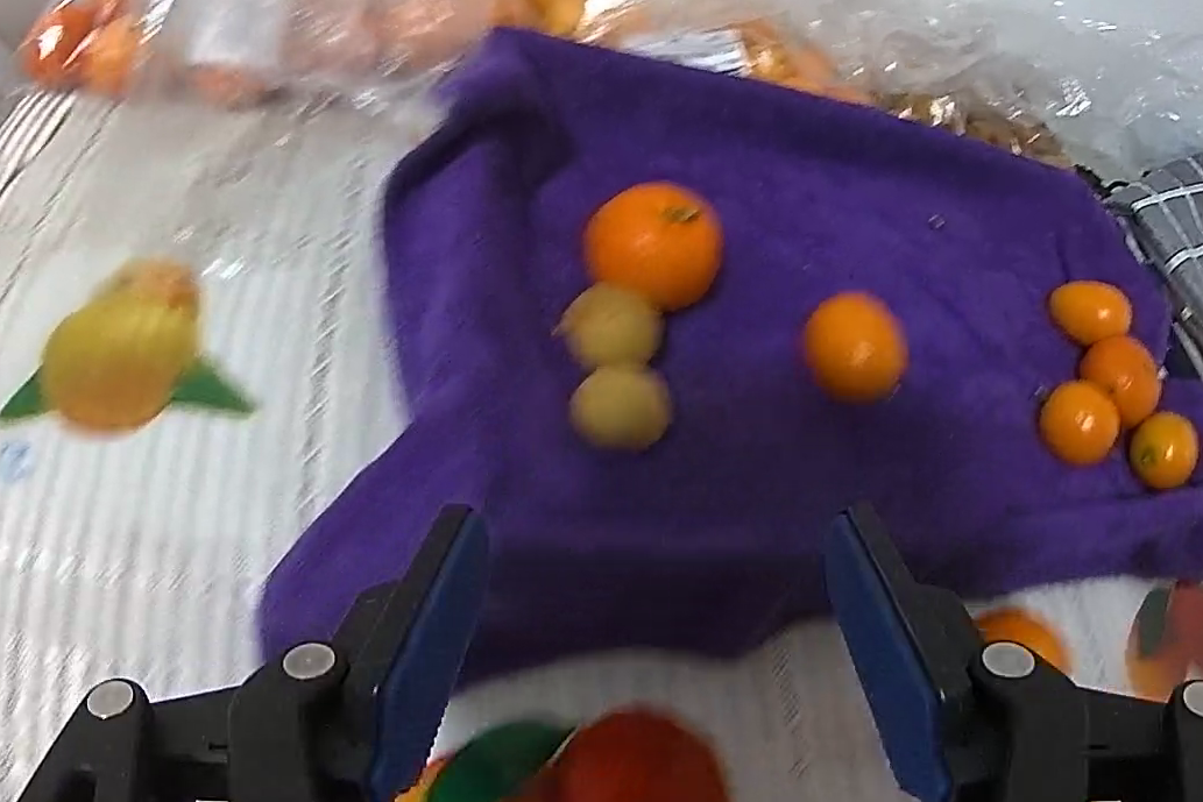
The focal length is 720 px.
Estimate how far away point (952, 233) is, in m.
0.326
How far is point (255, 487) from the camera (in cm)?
16.4
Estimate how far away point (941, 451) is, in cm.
23.5
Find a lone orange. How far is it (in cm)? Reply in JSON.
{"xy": [854, 346], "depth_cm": 22.4}
